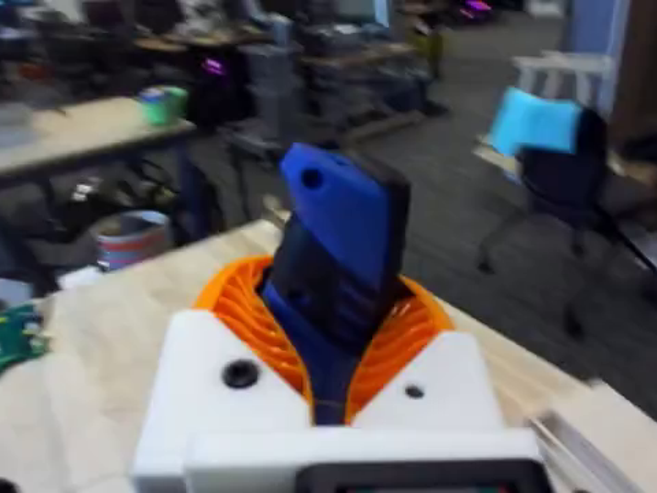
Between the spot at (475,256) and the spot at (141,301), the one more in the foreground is the spot at (141,301).
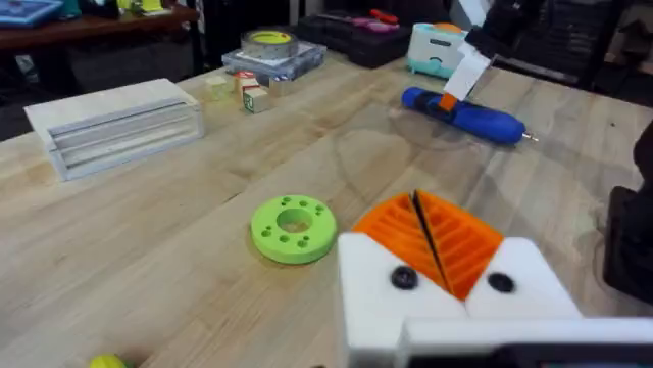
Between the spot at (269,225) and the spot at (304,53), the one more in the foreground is the spot at (269,225).
